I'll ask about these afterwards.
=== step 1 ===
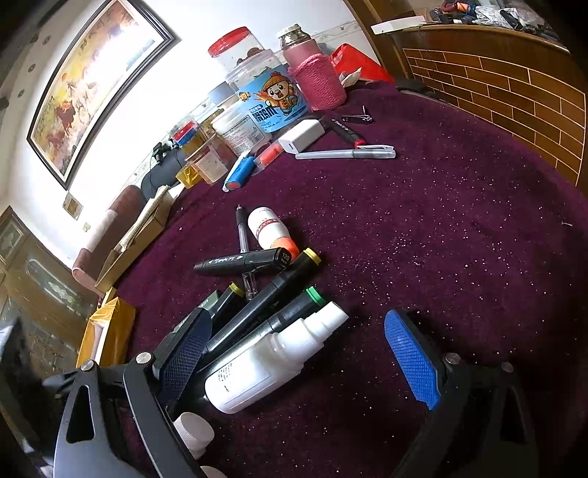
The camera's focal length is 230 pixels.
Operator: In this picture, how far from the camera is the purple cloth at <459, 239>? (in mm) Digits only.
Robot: 118
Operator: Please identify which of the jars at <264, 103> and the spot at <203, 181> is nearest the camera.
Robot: jars at <264, 103>
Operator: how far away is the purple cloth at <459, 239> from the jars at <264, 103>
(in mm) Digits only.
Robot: 348
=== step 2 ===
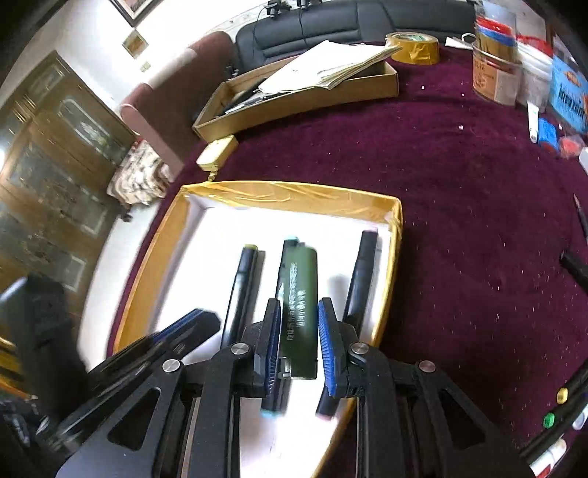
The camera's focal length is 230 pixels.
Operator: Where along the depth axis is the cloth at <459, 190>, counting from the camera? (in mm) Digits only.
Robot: 161
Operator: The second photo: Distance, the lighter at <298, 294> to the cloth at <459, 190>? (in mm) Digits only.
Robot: 169
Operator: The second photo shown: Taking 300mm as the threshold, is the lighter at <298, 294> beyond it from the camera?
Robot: no
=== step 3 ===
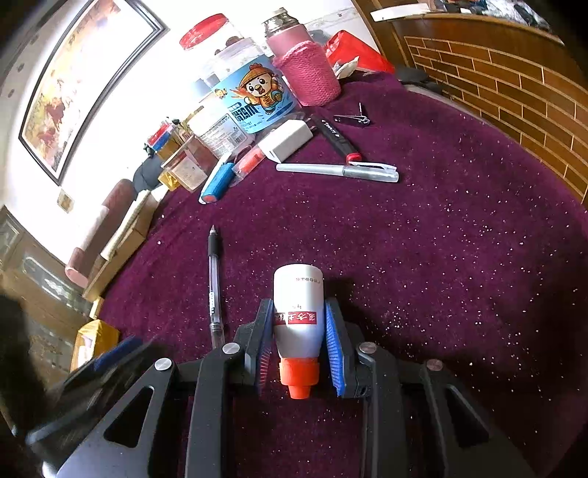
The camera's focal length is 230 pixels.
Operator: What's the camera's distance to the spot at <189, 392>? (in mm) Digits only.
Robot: 65
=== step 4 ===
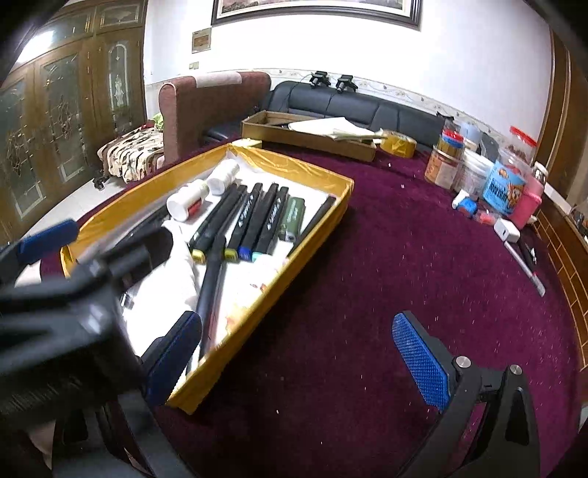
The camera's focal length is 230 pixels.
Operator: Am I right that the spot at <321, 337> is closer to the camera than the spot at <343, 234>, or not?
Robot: yes
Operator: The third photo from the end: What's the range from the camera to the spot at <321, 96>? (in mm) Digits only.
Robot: 235
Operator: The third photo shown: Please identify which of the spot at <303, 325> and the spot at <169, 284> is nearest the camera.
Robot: spot at <303, 325>
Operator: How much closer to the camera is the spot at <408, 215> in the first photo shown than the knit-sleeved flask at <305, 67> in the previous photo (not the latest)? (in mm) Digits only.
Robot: 103
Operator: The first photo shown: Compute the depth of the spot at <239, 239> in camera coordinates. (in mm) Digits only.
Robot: 239
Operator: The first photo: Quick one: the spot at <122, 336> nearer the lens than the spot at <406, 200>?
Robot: no
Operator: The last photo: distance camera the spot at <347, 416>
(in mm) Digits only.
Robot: 128
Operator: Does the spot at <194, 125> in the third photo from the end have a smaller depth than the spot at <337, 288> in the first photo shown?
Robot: no
